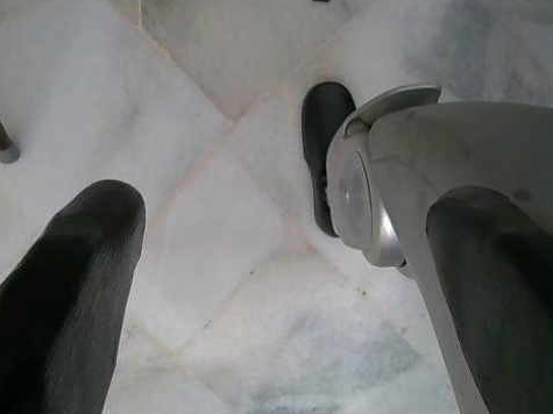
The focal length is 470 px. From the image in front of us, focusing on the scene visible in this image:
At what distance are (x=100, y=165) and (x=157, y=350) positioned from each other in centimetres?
26.0

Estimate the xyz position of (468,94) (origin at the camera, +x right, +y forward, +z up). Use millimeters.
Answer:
(235, 580, 137)

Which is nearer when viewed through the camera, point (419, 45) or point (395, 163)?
point (395, 163)

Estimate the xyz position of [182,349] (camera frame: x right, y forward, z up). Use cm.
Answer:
(-12.7, 63.5, -19.3)

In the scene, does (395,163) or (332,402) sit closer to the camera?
(395,163)

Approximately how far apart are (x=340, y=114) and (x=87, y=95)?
0.311 m

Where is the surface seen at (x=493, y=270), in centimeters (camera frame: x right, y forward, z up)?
(3.5, 7.9, -1.0)

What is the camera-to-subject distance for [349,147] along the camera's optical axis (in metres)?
0.329

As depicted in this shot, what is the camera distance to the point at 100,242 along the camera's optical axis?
0.242 feet

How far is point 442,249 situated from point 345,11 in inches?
20.44

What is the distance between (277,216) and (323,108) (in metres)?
0.147

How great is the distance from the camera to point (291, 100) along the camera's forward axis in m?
0.573

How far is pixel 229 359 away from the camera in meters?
0.639

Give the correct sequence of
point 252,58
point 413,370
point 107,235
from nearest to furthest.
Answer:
point 107,235
point 252,58
point 413,370

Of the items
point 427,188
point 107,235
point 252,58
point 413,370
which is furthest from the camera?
point 413,370

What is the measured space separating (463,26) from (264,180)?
30.3cm

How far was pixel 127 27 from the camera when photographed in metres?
0.551

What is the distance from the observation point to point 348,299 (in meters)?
0.626

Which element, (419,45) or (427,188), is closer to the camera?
(427,188)

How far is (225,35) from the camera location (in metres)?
0.556

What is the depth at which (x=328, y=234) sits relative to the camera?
606 millimetres

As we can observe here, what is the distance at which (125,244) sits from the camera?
0.282 ft

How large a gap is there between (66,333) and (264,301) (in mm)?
573
